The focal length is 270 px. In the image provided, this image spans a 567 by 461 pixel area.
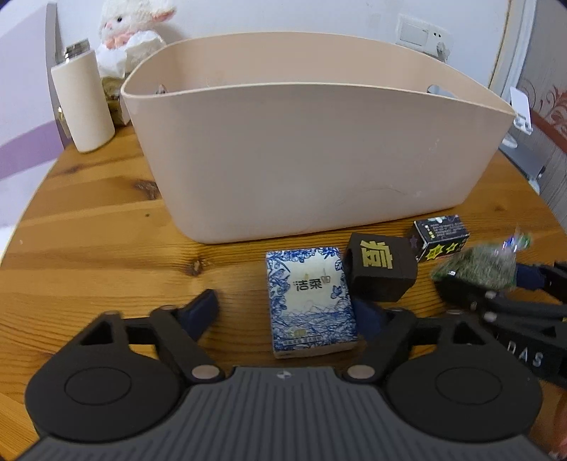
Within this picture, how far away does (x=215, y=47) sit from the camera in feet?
0.735

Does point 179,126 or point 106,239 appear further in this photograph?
point 106,239

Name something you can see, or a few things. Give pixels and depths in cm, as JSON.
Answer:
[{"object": "gold character", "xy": [381, 256], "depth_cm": 15.0}, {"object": "blue-and-white tissue pack", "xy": [312, 301], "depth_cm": 13.9}]

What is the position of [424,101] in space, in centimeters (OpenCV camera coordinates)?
(7.1, -6.5, 10.9)

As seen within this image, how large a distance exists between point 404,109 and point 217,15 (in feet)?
1.663

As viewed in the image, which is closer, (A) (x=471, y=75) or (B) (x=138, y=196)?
(B) (x=138, y=196)

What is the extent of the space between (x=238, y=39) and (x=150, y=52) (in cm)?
23.4

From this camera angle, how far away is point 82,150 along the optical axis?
0.273 metres

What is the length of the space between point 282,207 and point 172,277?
0.090m

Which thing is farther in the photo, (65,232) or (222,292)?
(65,232)

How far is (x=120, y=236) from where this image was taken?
0.625 feet

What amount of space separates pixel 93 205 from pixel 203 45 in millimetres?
200

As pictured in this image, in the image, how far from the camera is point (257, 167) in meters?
0.130

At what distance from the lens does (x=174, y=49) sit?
0.199 meters

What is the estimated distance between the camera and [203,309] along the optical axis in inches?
4.86

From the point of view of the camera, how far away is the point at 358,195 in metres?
0.163

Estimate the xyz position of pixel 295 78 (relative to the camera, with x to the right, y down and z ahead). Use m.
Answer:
(0.013, -0.176, 0.272)

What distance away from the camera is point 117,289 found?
0.159 m
